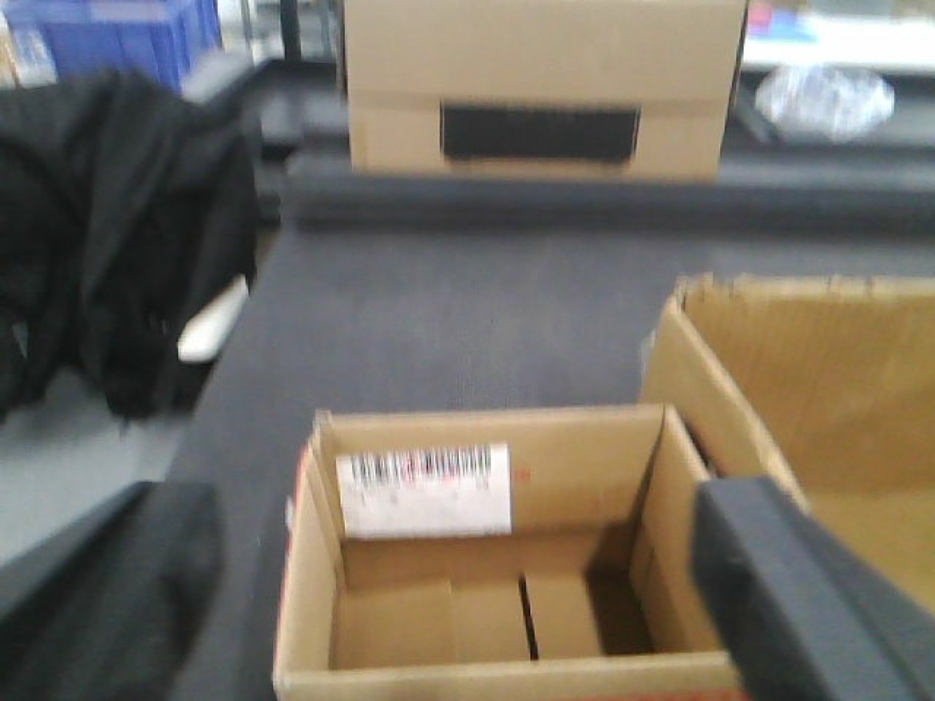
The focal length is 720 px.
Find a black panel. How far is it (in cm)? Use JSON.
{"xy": [539, 135], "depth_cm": 88.0}
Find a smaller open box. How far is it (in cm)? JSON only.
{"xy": [484, 583], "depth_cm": 48.3}
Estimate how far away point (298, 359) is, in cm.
71.8
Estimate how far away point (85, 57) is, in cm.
130.4
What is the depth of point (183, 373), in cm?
106.2
